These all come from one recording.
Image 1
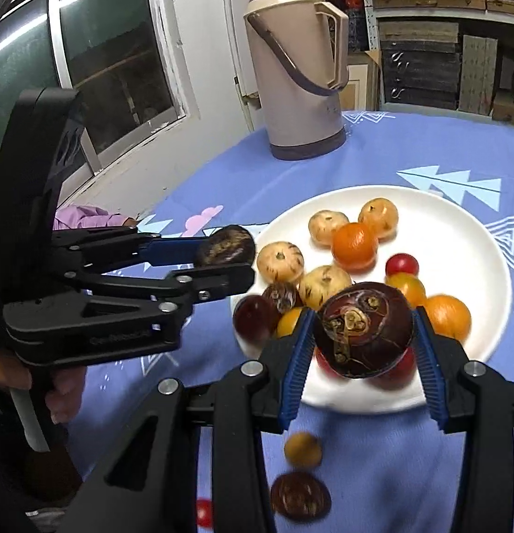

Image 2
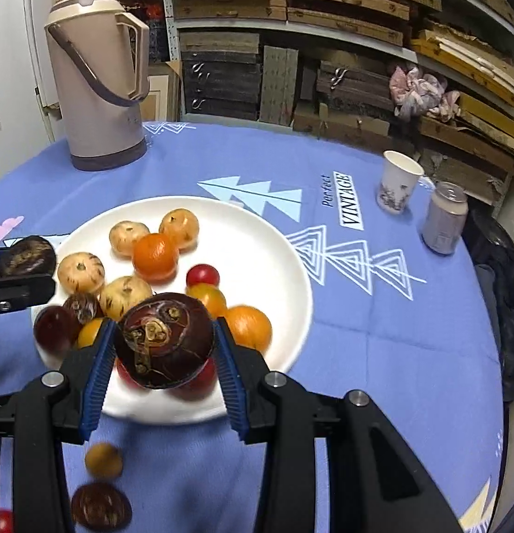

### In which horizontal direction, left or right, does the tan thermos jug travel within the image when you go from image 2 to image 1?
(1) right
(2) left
1

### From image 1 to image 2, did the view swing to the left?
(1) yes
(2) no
2

